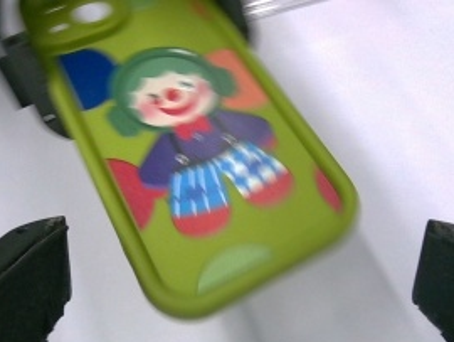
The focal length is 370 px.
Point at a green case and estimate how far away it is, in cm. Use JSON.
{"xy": [227, 192], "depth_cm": 11.6}
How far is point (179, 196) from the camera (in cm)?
11.6
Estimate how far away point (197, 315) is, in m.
0.102
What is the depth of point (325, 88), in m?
0.263
